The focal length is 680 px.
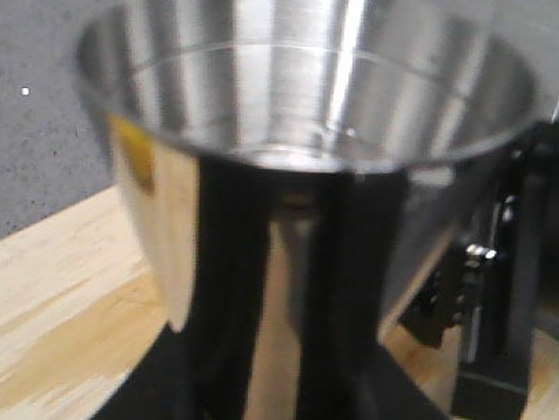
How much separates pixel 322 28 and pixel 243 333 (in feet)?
0.183

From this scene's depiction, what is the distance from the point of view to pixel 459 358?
0.670ft

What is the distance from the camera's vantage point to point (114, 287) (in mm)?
315

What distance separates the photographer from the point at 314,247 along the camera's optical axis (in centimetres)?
6.0

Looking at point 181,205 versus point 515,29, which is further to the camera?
point 515,29

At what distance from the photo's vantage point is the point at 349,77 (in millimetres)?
109

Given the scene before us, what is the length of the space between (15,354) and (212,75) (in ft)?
0.716

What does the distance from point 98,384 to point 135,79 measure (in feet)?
0.684

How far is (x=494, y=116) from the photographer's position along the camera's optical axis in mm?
92

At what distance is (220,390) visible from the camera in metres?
0.082

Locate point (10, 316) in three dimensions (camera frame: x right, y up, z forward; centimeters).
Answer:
(-11.5, -4.5, 29.6)

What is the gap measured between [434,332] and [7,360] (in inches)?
6.64

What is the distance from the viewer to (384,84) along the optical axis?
4.23 inches

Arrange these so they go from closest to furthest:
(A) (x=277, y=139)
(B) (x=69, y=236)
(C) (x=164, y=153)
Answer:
(C) (x=164, y=153) < (A) (x=277, y=139) < (B) (x=69, y=236)

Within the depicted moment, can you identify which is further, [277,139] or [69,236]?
[69,236]

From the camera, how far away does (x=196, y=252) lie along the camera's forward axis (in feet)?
0.214

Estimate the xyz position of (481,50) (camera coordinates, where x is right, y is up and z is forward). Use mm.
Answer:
(29, 23, 96)

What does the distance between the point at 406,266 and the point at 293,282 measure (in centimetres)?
1.3

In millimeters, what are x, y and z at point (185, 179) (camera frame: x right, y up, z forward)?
(-8, 3, 58)

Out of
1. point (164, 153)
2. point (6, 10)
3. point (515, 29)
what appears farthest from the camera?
point (515, 29)

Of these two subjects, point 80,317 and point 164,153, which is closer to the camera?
point 164,153

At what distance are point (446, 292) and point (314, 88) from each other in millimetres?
134

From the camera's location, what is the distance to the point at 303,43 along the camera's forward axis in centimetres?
10.7
